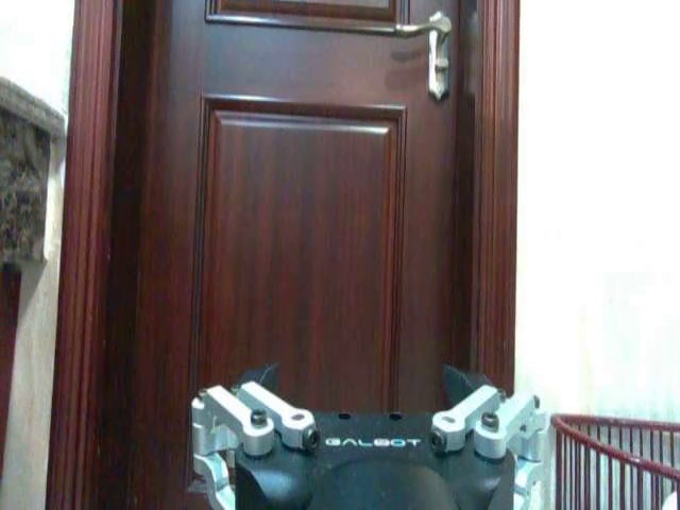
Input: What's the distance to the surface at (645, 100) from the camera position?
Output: ~0.665 metres
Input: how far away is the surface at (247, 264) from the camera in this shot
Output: ~0.728 metres
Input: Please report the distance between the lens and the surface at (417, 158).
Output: ~0.747 metres
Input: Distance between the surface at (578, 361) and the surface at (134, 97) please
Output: ~0.932 metres
